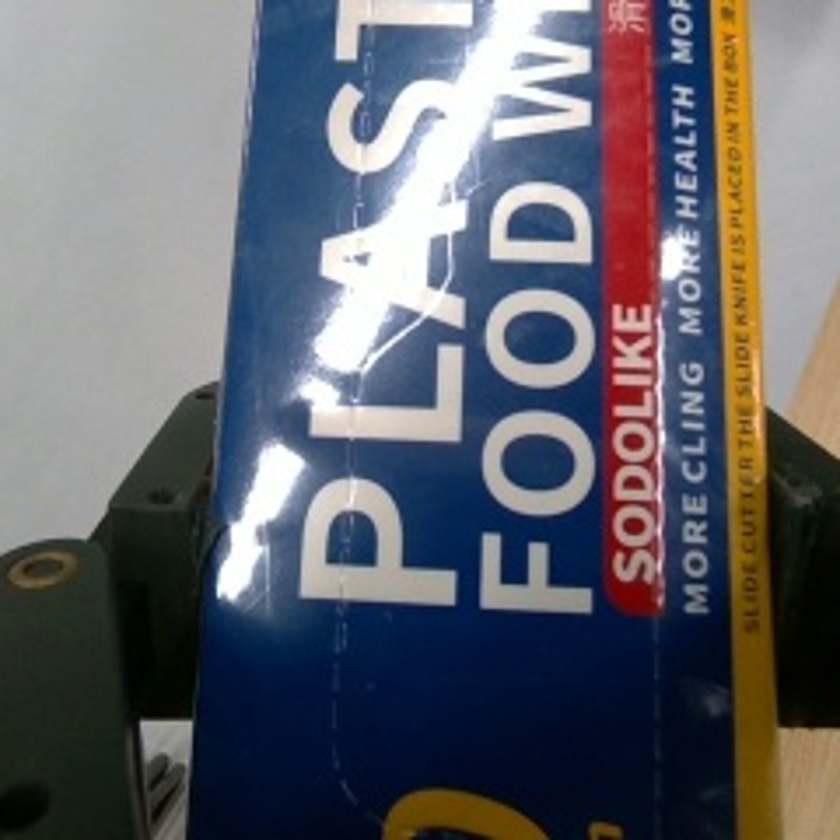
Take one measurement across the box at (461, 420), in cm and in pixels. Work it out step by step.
Real size ≈ 5.2 cm
Endpoints: (222, 420), (761, 420)
Size in the image = 761 − 222 = 539 px
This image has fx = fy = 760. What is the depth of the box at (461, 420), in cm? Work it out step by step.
Distance = focal length × real size / size in the image = 760 × 5.2 / 539 = 7.3 cm
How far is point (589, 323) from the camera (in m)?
0.074
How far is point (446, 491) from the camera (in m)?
0.071
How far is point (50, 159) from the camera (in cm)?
21.4
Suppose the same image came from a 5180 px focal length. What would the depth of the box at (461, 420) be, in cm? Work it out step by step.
Distance = focal length × real size / size in the image = 5180 × 5.2 / 539 = 50.0 cm
